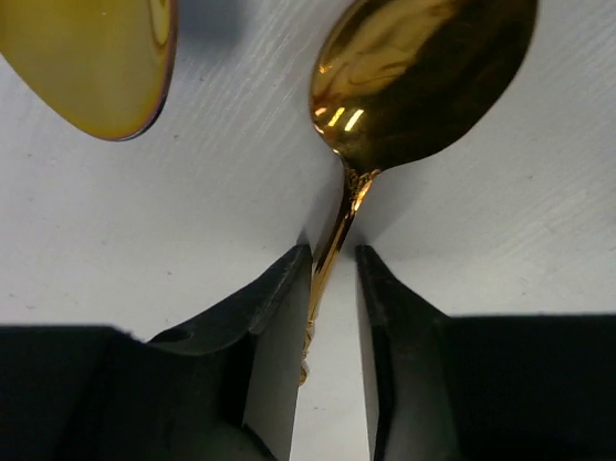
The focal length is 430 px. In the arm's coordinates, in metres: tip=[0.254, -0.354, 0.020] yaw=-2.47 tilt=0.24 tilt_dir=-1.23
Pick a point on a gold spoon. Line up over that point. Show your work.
Gold spoon: at (426, 52)
Going straight down, the gripper lands at: (333, 251)
Gap right in the picture ~ 0.022 m
Gap up in the picture ~ 0.072 m
Picture right, in the arm's axes = (cos(yaw), sin(yaw)) = (cos(-2.47), sin(-2.47)) = (-0.783, -0.622)
Picture up, in the arm's axes = (-sin(yaw), cos(yaw)) = (0.622, -0.783)
Move = gap right * picture right + gap up * picture up = 0.022 * (-0.783, -0.622) + 0.072 * (0.622, -0.783) = (0.028, -0.070) m
Goal = tip + move = (0.254, -0.354) + (0.028, -0.070) = (0.282, -0.424) m
Length of the move = sqrt(0.028**2 + (-0.070)**2) = 0.075 m
Lined up already (within 0.02 m)? 0.075 >= 0.02, so no
